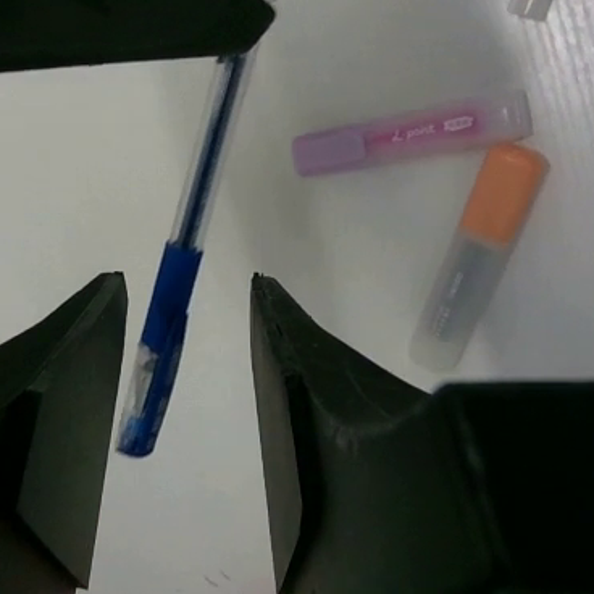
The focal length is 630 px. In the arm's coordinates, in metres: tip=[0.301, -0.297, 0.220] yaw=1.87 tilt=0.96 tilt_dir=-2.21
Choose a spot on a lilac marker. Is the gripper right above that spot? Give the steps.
Lilac marker: at (475, 123)
Where the gripper would land: (462, 203)
Offset right in the image ≈ 0.004 m
Offset up in the image ≈ 0.037 m
Image right, in the arm's axes = (cos(yaw), sin(yaw)) = (cos(1.87), sin(1.87)) = (-0.295, 0.956)
Image up, in the arm's axes = (-sin(yaw), cos(yaw)) = (-0.956, -0.295)
Move = offset right · image right + offset up · image up = 0.004 · (-0.295, 0.956) + 0.037 · (-0.956, -0.295) = (-0.037, -0.007) m
Goal = tip + move = (0.301, -0.297) + (-0.037, -0.007) = (0.264, -0.304) m
Distance to move = √((-0.037)² + (-0.007)²) = 0.038 m
Lined up (within 0.02 m)? 0.038 ≥ 0.02, so no
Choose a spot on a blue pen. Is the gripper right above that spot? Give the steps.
Blue pen: at (160, 349)
Where the gripper would land: (462, 203)
Offset right in the image ≈ -0.013 m
Offset up in the image ≈ -0.019 m
Image right, in the arm's axes = (cos(yaw), sin(yaw)) = (cos(1.87), sin(1.87)) = (-0.295, 0.956)
Image up, in the arm's axes = (-sin(yaw), cos(yaw)) = (-0.956, -0.295)
Move = offset right · image right + offset up · image up = -0.013 · (-0.295, 0.956) + (-0.019) · (-0.956, -0.295) = (0.022, -0.007) m
Goal = tip + move = (0.301, -0.297) + (0.022, -0.007) = (0.323, -0.304) m
Distance to move = √(0.022² + (-0.007)²) = 0.023 m
Lined up (within 0.02 m)? 0.023 ≥ 0.02, so no
